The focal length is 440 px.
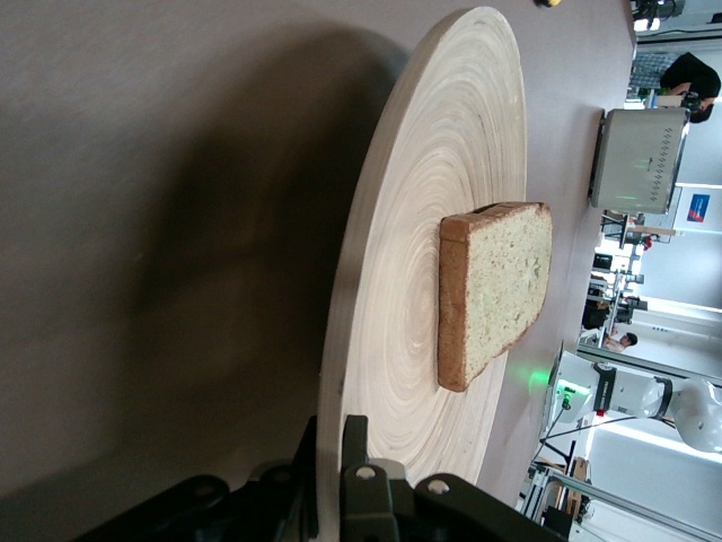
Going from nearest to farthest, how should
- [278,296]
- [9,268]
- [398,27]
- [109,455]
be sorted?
1. [9,268]
2. [109,455]
3. [278,296]
4. [398,27]

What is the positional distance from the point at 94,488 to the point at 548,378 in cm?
117.8

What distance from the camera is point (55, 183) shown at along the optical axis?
4.15 inches

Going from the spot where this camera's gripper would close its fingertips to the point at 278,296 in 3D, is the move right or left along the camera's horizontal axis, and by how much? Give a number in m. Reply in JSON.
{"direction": "left", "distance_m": 0.026}

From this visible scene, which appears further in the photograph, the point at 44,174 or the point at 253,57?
the point at 253,57

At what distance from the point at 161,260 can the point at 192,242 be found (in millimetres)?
12

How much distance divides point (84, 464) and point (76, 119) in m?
0.095

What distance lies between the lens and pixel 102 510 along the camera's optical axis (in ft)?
0.430

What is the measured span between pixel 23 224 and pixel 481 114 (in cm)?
21.4

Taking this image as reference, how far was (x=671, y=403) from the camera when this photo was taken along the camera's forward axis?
1.104 metres

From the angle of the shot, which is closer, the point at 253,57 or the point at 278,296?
the point at 253,57

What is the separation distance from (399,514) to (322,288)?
11.6cm

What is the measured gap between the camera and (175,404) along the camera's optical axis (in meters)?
0.147

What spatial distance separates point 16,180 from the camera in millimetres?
99

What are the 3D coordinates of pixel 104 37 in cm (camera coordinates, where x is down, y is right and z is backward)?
(-6.0, -6.5, -10.9)

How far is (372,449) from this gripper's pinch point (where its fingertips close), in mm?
45

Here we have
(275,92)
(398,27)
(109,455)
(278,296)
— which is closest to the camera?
(109,455)

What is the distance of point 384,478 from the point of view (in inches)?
4.61

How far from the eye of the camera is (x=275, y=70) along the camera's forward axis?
15.8 cm

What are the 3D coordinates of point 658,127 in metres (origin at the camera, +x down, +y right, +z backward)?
(-0.342, 0.675, -0.996)

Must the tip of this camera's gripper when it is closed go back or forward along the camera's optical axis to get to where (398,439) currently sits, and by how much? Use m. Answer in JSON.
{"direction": "forward", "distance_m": 0.068}

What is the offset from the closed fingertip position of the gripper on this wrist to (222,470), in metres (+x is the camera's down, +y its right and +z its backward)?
(0.015, -0.046, -0.008)

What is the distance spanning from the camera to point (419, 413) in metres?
0.255

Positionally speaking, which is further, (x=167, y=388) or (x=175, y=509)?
(x=167, y=388)

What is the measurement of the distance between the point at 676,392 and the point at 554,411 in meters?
0.299

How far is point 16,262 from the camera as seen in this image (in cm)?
10.1

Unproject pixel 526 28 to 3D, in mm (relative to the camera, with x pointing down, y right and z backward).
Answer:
(-234, 153, -410)
